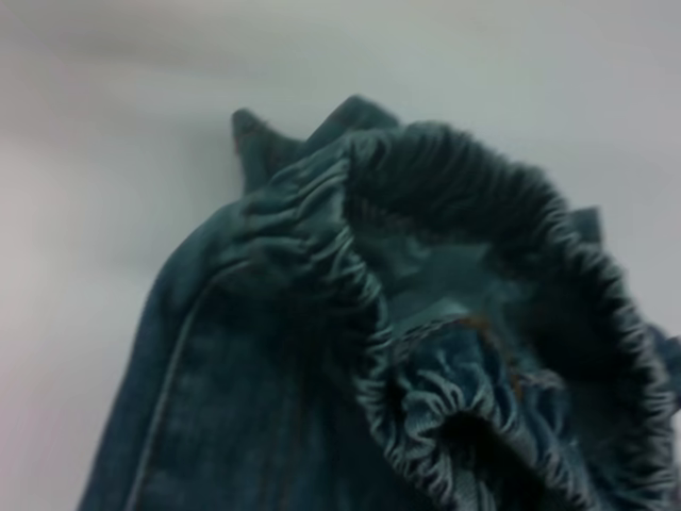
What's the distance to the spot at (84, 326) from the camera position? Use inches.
About 9.3 in from the camera.

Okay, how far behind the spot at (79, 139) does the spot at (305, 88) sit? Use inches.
by 2.0 in

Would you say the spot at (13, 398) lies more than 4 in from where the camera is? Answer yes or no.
Yes.

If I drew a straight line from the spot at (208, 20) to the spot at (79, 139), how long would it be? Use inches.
Approximately 3.9 in.

